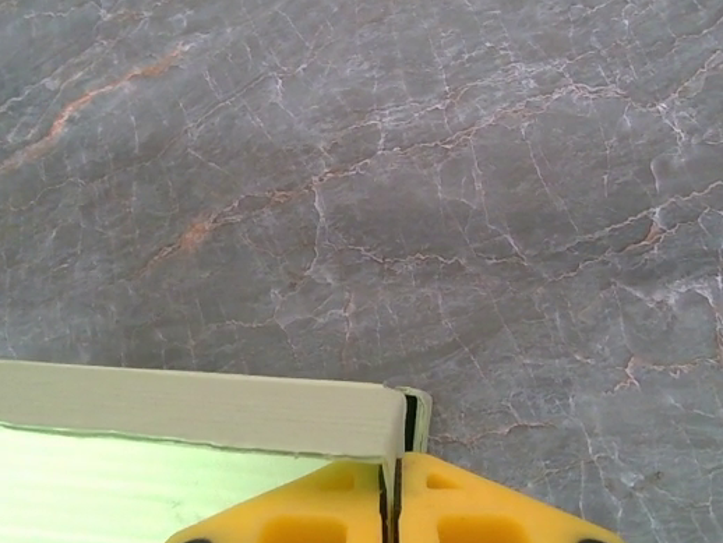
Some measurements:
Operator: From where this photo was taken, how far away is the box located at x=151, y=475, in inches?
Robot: Around 4.3 in
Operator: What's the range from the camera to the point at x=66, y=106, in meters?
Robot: Around 0.302 m
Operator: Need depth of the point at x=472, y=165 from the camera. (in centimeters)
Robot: Around 22.5 cm
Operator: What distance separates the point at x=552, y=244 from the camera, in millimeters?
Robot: Around 207 mm
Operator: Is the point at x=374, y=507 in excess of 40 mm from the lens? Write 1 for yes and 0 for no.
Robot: 1
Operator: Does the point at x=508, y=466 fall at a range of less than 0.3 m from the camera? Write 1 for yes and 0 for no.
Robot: 1
